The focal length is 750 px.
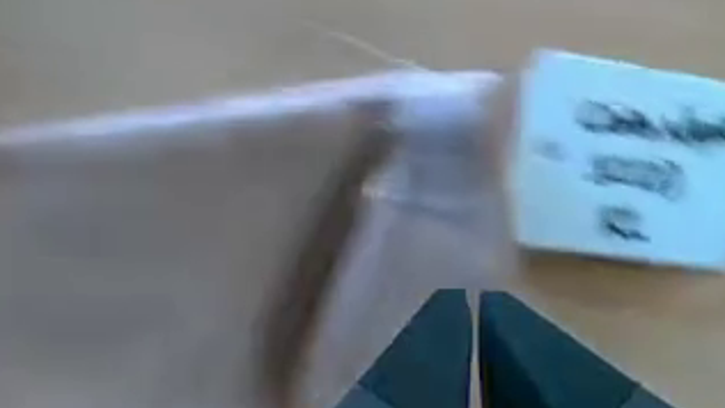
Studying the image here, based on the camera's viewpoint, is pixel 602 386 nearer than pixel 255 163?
Yes

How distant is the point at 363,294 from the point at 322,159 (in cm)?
2.6

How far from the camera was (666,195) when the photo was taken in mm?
141

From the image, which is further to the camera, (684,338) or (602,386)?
(684,338)

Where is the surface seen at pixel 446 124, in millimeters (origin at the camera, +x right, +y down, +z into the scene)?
(15, -14, 133)

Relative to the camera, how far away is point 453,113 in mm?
133

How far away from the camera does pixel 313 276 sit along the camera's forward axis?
13.9 centimetres

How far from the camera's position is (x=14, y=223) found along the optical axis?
13.8cm

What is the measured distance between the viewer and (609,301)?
5.71 inches

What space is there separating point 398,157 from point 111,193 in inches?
2.06

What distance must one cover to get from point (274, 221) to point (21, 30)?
0.185 ft

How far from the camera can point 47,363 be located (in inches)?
5.63

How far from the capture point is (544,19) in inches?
5.36

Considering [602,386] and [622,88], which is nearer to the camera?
[602,386]

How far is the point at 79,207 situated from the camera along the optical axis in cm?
13.7

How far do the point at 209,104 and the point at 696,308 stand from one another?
4.03 inches

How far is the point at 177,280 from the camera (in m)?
0.14

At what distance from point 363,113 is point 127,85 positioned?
43 mm

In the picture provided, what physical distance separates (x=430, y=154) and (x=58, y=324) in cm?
7.6

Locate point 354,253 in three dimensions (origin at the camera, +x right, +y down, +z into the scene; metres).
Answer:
(-0.001, 0.009, 0.138)

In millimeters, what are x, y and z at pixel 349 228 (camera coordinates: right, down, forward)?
(-2, 4, 137)
